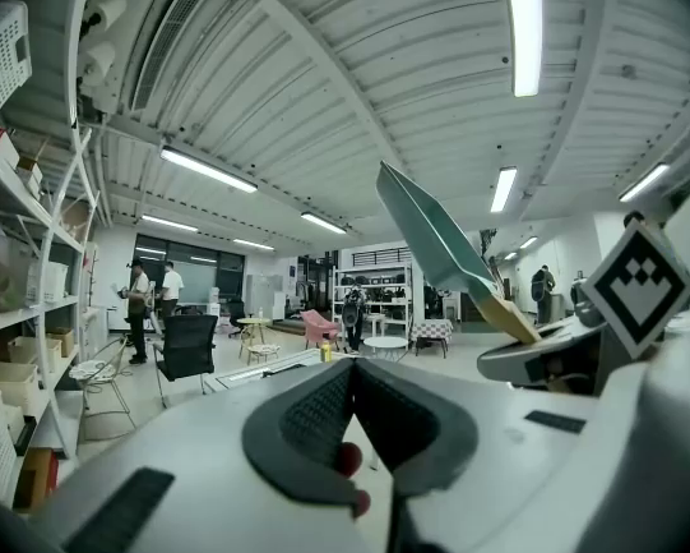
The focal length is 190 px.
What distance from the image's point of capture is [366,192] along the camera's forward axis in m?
3.027

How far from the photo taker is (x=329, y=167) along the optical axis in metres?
2.421

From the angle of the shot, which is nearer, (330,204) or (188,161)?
(188,161)

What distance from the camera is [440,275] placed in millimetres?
166

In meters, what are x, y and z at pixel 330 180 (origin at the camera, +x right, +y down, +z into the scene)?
(-0.216, -1.453, 2.719)

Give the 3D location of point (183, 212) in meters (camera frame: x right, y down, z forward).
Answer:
(-3.404, -1.293, 3.221)

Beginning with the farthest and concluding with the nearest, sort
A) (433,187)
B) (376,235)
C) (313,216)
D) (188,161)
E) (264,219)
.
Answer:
(376,235), (264,219), (313,216), (433,187), (188,161)

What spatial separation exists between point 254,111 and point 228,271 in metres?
4.459

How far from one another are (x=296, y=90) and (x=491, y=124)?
2007mm

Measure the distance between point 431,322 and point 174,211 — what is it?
5568 millimetres

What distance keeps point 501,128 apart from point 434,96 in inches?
36.19

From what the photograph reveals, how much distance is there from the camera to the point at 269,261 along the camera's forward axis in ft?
17.156

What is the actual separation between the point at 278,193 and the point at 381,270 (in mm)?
2636

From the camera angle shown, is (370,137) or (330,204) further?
(330,204)

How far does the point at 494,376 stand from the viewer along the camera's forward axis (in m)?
0.163

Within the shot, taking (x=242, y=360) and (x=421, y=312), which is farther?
(x=421, y=312)

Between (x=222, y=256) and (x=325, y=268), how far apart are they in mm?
2930

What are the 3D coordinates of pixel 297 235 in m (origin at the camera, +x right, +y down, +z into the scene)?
(-1.282, -1.102, 5.063)

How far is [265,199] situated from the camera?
10.642 feet

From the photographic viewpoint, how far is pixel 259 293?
5.126m

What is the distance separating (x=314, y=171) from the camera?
2.504 metres

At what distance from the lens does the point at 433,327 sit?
10.828ft

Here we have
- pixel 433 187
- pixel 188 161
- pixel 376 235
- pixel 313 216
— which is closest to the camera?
pixel 188 161
